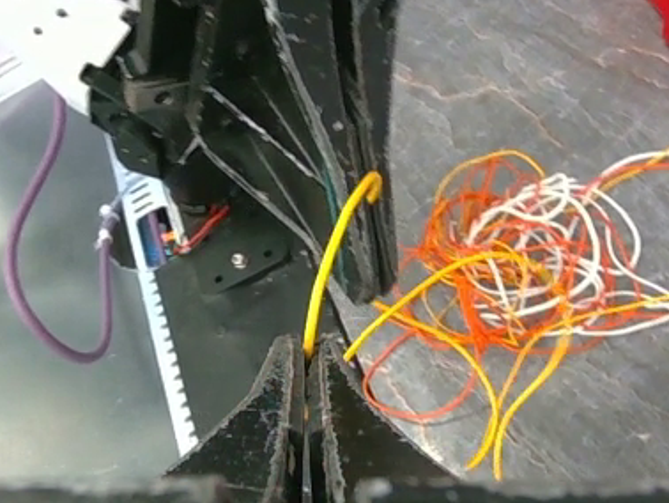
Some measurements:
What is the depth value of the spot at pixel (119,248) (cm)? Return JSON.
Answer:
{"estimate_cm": 55.4}
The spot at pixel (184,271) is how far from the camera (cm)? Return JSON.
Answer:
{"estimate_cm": 51.6}
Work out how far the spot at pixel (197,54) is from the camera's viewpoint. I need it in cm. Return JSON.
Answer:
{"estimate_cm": 20.6}
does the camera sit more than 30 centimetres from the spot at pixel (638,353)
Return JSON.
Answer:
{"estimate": true}
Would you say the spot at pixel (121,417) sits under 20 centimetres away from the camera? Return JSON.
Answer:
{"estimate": false}
